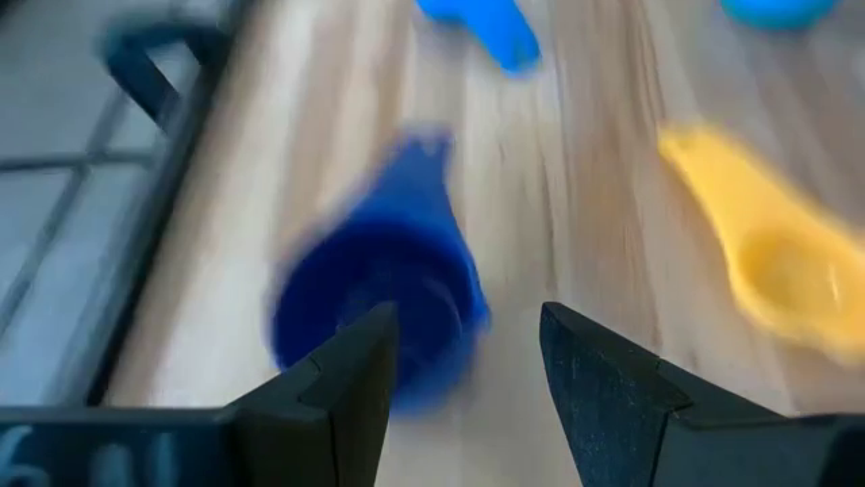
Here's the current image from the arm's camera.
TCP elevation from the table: 0.102 m.
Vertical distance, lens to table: 0.208 m.
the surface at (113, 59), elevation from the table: 0.036 m.
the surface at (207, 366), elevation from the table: 0.000 m.
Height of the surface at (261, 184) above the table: 0.000 m.
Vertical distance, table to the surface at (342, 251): 0.045 m.
